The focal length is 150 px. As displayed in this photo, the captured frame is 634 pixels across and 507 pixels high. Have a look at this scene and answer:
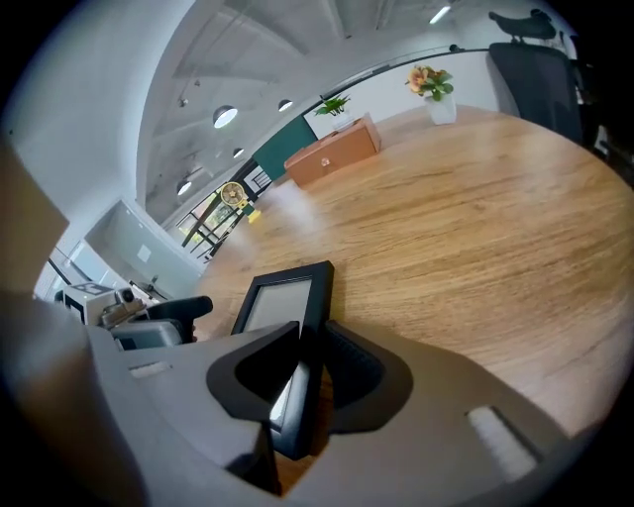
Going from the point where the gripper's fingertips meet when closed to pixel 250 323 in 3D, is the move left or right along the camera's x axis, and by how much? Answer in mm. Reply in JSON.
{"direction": "left", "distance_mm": 66}

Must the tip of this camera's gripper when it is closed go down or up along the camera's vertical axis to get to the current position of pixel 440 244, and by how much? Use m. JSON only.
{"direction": "up", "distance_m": 0.059}

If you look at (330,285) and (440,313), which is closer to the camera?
(440,313)

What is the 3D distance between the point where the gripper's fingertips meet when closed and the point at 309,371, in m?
0.04

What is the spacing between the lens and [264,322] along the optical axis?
140 millimetres

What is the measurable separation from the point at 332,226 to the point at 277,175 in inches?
35.07

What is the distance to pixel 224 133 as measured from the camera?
3618 millimetres

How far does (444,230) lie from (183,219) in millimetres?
6046

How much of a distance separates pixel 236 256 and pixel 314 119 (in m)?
0.71

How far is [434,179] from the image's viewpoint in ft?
0.45

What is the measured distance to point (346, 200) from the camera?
0.22m

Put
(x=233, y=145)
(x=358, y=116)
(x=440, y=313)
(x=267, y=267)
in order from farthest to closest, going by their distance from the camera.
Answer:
(x=233, y=145), (x=358, y=116), (x=267, y=267), (x=440, y=313)

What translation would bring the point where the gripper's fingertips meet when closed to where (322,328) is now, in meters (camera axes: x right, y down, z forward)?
(0.013, 0.009, 0.005)

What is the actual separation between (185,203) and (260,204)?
553.0cm

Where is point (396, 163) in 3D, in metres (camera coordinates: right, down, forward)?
(0.133, -0.142, 0.206)

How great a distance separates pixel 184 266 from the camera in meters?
2.16

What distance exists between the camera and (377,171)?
0.22m

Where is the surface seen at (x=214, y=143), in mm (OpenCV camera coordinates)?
(-3233, -3481, 3649)

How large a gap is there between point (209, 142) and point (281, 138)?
4.98 m

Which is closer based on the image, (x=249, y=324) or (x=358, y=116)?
(x=249, y=324)

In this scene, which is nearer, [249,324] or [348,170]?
[249,324]

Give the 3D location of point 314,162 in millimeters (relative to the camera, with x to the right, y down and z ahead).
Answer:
(-2, -221, 342)

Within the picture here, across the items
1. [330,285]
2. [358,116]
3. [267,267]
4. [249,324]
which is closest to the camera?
[330,285]

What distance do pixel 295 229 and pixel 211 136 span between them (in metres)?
5.58

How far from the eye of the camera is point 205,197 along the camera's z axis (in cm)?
445.7

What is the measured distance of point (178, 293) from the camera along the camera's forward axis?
240.7cm

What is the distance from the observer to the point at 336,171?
33.2cm
